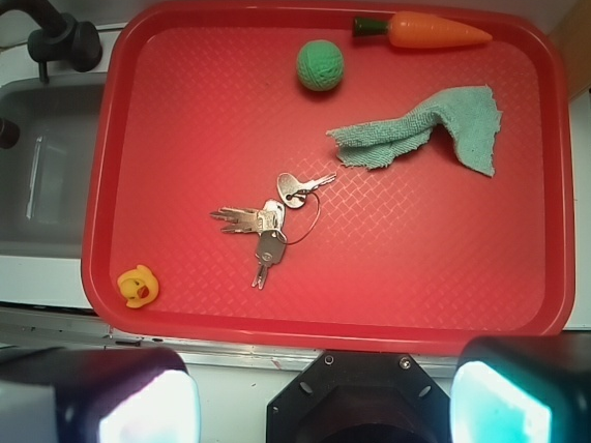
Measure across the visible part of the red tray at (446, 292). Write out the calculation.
Physical size ~ 42.6 cm
Opposite edges: (95, 162), (571, 187)
Apparent size = sqrt((571 - 95)**2 + (187 - 162)**2) = 477 px
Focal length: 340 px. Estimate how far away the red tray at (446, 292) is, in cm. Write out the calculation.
Distance from the camera = focal length * physical size / apparent size = 340 * 42.6 / 477 = 30.4 cm
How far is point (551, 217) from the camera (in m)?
0.296
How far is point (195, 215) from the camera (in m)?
0.305
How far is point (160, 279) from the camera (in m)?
0.301
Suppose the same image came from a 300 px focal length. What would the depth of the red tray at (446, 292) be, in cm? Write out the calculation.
Distance from the camera = focal length * physical size / apparent size = 300 * 42.6 / 477 = 26.8 cm
